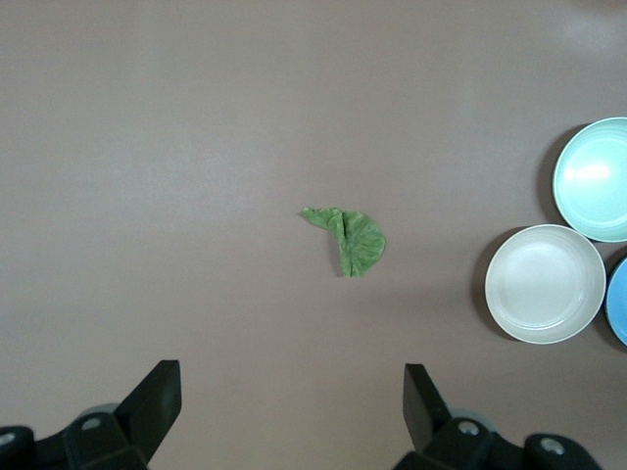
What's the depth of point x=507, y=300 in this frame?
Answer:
Estimated at 0.631 m.
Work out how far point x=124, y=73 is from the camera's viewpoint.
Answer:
Maybe 0.609 m.
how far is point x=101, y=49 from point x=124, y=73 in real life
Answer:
0.053 m
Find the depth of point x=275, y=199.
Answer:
About 0.627 m from the camera.
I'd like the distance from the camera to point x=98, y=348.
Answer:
Around 0.646 m.
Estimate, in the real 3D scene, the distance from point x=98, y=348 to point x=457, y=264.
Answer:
Around 0.626 m, point to point.
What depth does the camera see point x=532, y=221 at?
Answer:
The camera is 0.629 m from point x=532, y=221.
